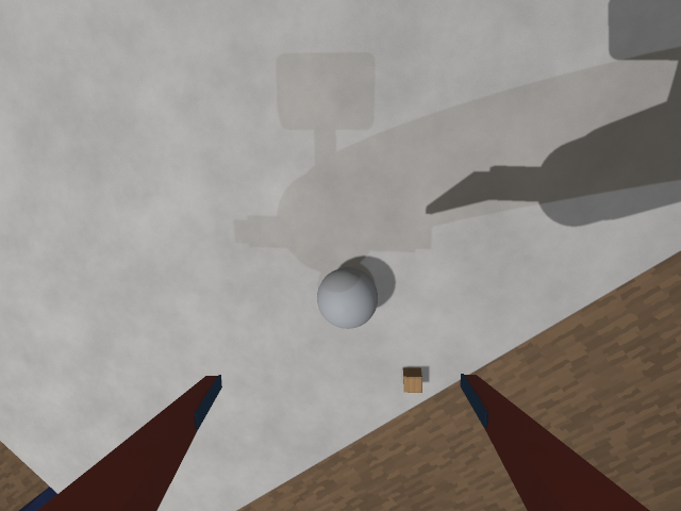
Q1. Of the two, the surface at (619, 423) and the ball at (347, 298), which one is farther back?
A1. The farther one is the surface at (619, 423).

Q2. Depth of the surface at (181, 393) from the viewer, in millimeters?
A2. The camera is 422 millimeters from the surface at (181, 393).

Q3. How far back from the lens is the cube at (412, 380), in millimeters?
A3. It's about 356 millimeters away.

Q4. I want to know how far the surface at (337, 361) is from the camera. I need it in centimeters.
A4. Close to 38.2 centimeters.

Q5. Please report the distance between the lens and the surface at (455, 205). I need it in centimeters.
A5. The surface at (455, 205) sits about 32.3 centimeters away.

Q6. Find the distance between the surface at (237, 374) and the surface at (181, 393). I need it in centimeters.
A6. It's about 8.0 centimeters.

